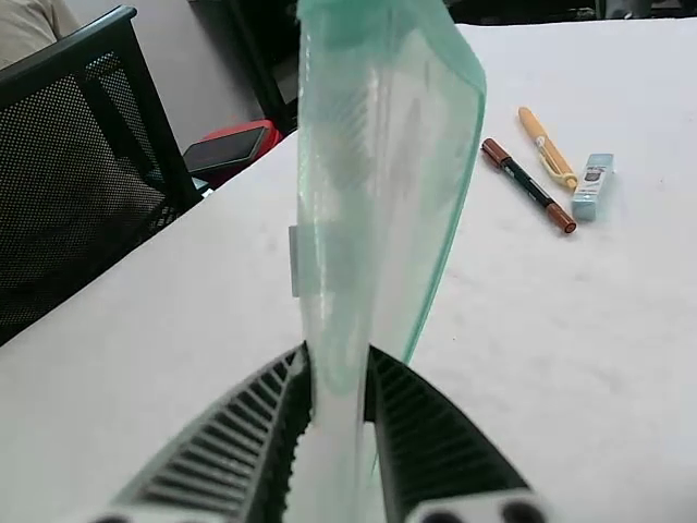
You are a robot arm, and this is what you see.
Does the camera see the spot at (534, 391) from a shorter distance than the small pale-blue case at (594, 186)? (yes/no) Yes.
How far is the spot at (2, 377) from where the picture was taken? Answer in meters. 0.363 m.
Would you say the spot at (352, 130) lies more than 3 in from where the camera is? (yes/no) Yes.
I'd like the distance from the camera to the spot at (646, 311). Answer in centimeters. 24.8 cm.
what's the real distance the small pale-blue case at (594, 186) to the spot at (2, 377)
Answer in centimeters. 43.7 cm.
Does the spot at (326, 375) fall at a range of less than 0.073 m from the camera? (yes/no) No.
